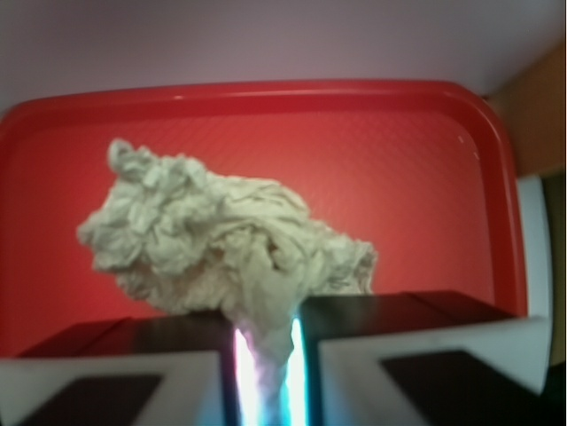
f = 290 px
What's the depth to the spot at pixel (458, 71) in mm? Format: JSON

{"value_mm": 200}

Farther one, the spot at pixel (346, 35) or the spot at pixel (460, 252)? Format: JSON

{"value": "spot at pixel (460, 252)"}

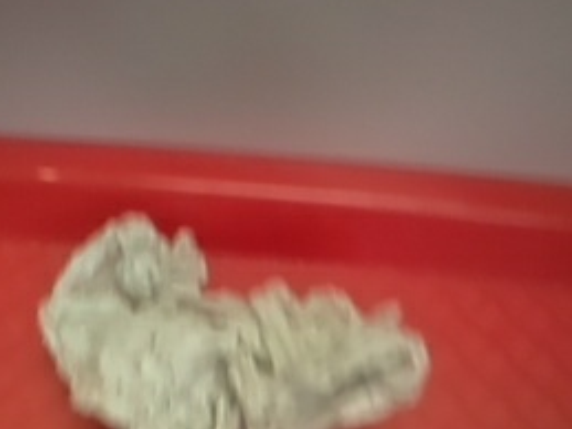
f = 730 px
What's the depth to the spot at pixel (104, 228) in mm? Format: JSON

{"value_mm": 158}

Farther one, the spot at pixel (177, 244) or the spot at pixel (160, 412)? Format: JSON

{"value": "spot at pixel (177, 244)"}

